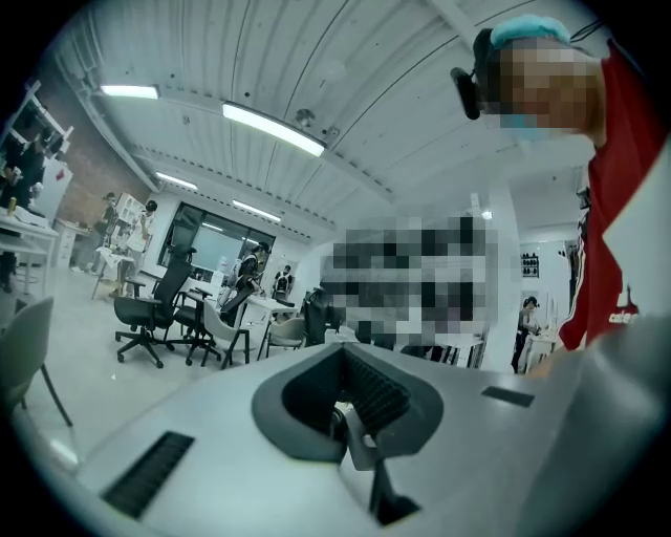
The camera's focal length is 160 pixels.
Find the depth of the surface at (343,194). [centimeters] 274.1
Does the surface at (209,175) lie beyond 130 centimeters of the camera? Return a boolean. true
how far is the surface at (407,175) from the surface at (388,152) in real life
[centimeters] 45.4
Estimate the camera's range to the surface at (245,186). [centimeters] 297.6
